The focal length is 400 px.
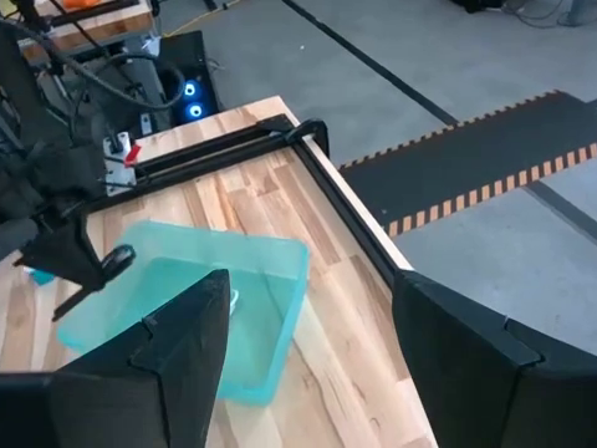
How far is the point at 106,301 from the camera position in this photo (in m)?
0.506

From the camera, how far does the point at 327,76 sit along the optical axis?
2837mm

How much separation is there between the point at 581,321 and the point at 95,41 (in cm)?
194.5

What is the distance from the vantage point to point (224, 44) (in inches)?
138.57

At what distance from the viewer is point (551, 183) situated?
72.19 inches

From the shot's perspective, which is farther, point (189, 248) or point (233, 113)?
point (233, 113)

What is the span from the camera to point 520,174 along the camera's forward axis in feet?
6.166

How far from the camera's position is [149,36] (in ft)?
4.880

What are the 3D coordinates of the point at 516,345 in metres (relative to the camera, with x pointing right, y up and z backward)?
(0.036, -0.020, -0.068)

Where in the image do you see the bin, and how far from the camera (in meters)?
(156, 284), 0.555 meters

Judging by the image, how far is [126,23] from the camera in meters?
1.423

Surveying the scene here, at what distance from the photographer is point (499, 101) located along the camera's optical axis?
2354mm

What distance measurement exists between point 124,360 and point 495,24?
12.053 feet

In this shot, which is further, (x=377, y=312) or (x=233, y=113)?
(x=233, y=113)

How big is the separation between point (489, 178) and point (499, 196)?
0.356 ft

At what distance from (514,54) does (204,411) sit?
10.533ft

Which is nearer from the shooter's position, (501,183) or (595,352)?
(595,352)

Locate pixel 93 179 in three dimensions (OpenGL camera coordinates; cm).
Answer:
(-19.0, 4.1, -36.4)
